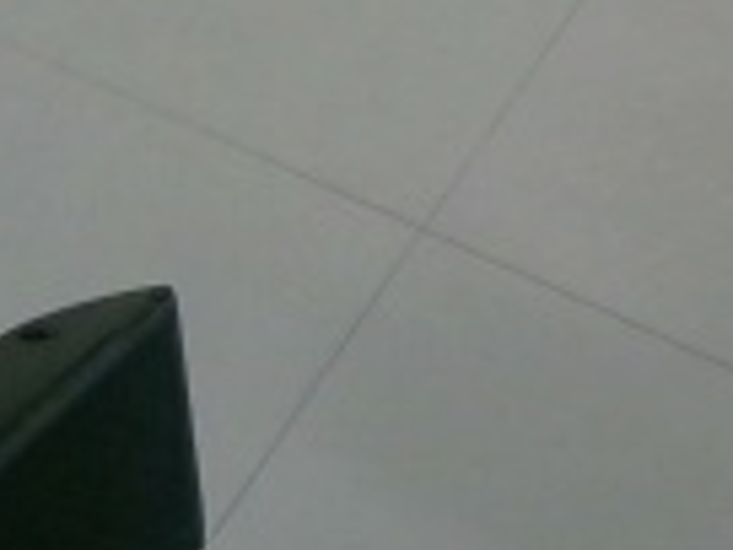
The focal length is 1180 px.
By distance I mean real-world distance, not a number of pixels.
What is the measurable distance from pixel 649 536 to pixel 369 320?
6.3 centimetres

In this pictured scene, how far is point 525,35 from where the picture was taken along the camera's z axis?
8.88 inches

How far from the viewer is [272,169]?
23.2cm

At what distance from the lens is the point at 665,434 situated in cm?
18.0

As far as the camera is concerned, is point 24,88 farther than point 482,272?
Yes

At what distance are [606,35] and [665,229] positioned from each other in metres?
0.045

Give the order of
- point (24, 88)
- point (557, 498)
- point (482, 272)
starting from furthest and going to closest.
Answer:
point (24, 88)
point (482, 272)
point (557, 498)

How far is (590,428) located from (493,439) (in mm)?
16

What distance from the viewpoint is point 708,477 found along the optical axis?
0.174 metres

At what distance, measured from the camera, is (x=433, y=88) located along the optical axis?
0.227m

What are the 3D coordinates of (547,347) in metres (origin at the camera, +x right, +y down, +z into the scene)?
(0.030, 0.012, 0.194)

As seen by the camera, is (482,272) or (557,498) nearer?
(557,498)

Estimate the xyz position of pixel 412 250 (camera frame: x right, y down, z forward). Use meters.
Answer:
(0.009, -0.004, 0.212)

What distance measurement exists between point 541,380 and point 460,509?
2.5cm

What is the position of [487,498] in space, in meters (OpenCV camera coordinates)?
(0.020, 0.035, 0.186)

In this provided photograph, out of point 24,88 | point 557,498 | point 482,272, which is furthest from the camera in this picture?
point 24,88

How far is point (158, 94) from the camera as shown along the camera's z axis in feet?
0.822

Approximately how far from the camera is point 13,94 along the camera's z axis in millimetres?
264

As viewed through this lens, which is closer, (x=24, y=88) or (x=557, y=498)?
(x=557, y=498)

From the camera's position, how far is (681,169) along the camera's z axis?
200 millimetres

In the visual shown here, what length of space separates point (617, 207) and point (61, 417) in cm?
13.8

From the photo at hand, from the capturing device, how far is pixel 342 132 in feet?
0.755
